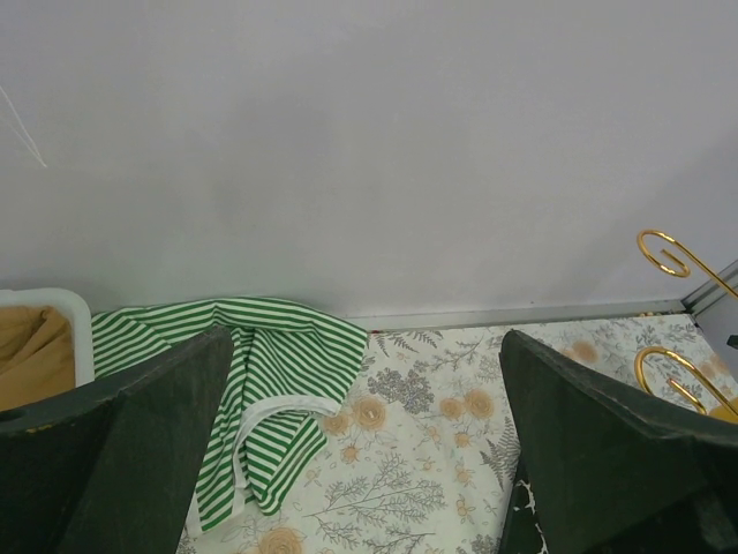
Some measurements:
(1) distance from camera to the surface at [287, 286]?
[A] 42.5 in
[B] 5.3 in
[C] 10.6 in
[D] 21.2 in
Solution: D
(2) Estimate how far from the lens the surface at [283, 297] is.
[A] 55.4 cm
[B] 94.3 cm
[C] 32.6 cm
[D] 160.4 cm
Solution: A
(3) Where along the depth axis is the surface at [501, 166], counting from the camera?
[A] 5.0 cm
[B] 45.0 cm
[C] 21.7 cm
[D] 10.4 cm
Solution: B
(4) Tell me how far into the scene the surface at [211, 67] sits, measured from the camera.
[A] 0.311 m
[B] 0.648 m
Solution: A
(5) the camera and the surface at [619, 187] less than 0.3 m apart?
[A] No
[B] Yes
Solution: A
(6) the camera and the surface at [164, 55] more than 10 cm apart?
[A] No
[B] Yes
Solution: B
